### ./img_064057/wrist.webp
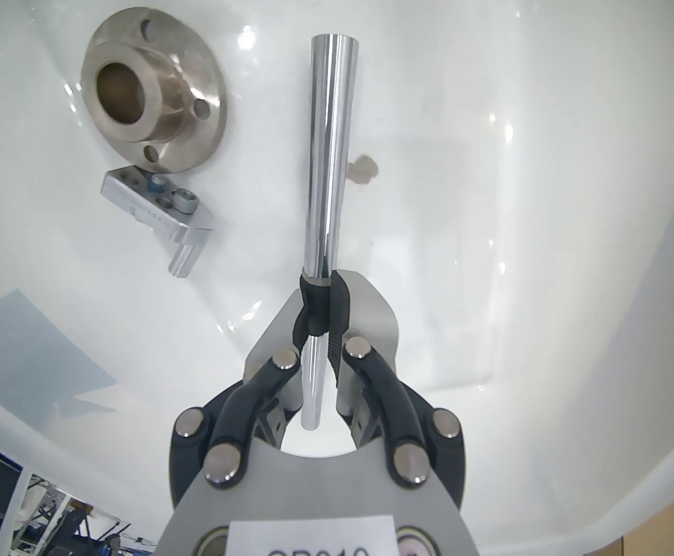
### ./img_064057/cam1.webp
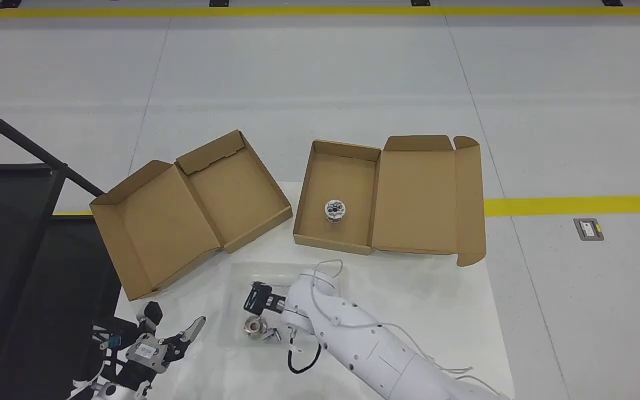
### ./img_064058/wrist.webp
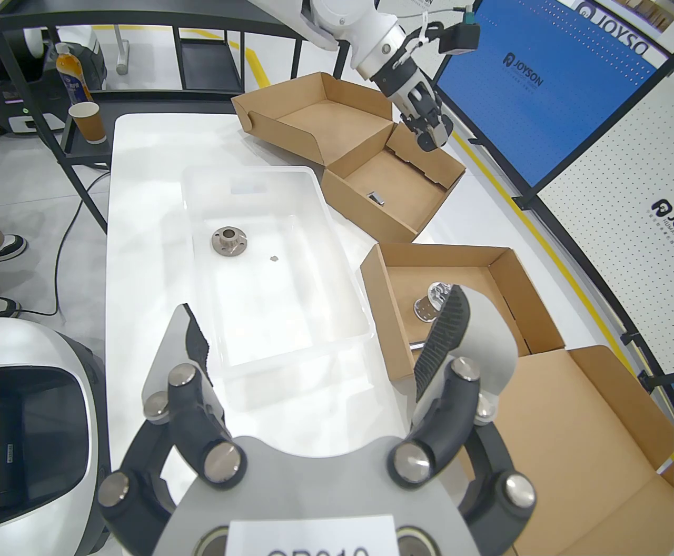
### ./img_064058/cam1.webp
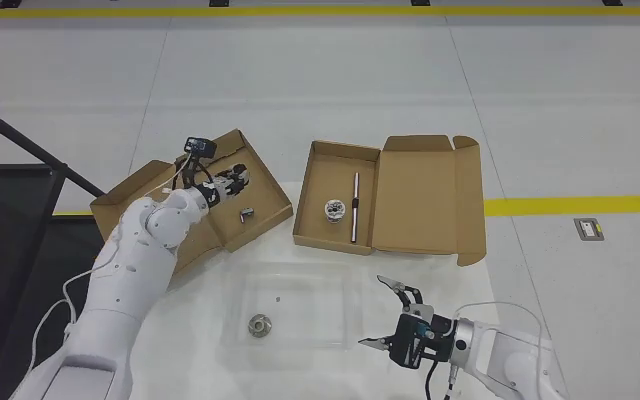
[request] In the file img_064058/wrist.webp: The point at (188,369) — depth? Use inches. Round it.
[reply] Its depth is about 3 inches.
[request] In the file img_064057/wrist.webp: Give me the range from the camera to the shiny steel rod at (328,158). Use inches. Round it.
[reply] Depth: 4 inches.
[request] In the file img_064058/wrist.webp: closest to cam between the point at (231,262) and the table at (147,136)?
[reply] It looks like the point at (231,262) is nearer.
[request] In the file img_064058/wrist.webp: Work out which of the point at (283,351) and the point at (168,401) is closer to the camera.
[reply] The point at (168,401), I think.
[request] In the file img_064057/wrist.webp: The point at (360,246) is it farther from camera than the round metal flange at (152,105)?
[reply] Yes
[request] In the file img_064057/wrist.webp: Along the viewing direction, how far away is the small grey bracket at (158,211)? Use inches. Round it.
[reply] Close to 5 inches.
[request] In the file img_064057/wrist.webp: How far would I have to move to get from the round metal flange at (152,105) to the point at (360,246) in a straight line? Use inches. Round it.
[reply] I get 4 inches.
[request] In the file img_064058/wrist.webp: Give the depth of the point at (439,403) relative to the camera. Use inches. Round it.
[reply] Its depth is about 3 inches.
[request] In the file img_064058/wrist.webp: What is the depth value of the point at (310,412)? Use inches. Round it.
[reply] 13 inches.
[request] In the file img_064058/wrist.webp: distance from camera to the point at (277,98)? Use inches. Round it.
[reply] Its depth is about 22 inches.
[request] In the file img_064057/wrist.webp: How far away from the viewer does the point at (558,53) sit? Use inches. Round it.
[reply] Depth: 3 inches.
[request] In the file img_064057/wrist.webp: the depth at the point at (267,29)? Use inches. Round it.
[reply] Roughly 4 inches from the viewpoint.
